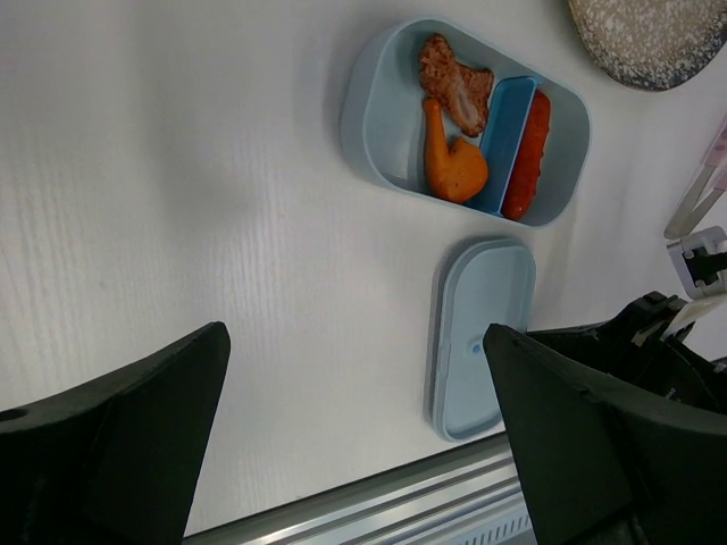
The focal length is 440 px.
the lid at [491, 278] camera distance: 15.0 in.
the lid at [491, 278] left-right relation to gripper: Right.
